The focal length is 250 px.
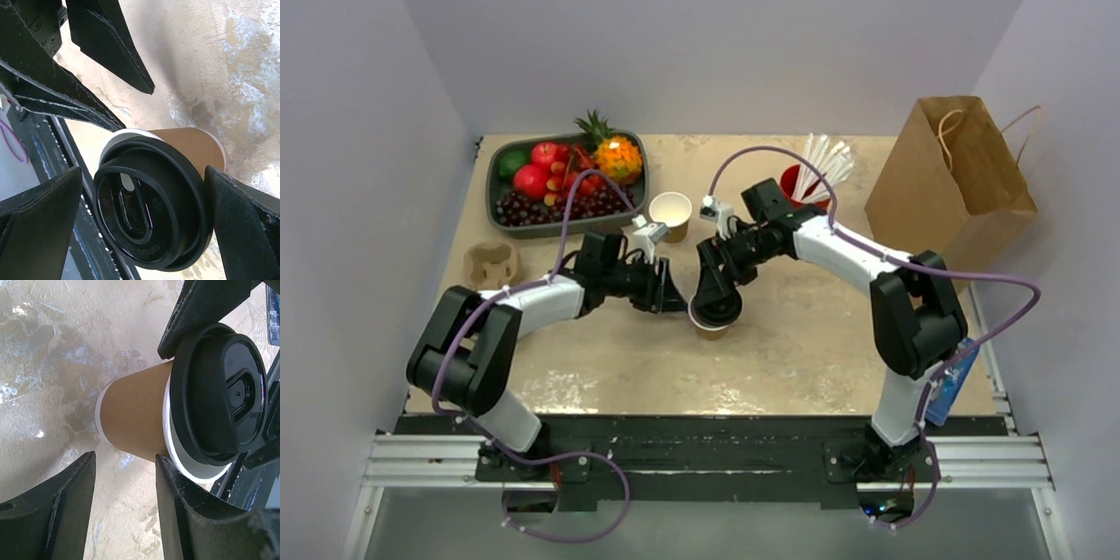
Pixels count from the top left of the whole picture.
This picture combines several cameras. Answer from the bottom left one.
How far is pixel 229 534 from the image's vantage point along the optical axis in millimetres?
42

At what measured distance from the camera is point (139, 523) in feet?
0.800

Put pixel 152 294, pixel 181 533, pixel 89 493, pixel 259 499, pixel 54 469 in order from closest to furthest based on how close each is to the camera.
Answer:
pixel 181 533, pixel 89 493, pixel 54 469, pixel 152 294, pixel 259 499

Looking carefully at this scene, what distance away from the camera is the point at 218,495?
13.79 inches

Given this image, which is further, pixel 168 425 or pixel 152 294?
pixel 152 294

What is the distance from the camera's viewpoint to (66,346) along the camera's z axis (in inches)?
7.48

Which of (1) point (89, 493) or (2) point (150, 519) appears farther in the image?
(2) point (150, 519)

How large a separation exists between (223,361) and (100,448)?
0.128 m

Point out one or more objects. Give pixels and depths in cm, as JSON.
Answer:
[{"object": "cup", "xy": [134, 417], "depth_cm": 15.9}]

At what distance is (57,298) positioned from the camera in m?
0.185

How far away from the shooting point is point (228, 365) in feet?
0.435

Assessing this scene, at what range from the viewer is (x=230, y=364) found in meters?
0.134

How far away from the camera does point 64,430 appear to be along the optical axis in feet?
0.624

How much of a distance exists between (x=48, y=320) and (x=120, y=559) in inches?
8.43

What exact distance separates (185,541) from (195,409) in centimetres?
7.9

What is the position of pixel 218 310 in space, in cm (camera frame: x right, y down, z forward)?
(4.7, -6.6, 14.7)

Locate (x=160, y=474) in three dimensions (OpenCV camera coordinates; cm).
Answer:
(1.0, 2.6, 11.8)

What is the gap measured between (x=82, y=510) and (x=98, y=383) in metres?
0.124
